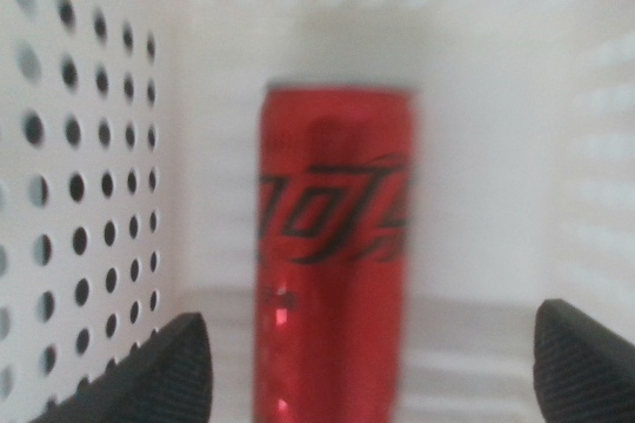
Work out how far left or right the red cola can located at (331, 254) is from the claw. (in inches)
left 0.5 inches
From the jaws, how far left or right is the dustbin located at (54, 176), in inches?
left 3.5 inches
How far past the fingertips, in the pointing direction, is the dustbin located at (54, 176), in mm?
approximately 42 millimetres
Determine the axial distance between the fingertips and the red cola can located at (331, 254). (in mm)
approximately 66 millimetres
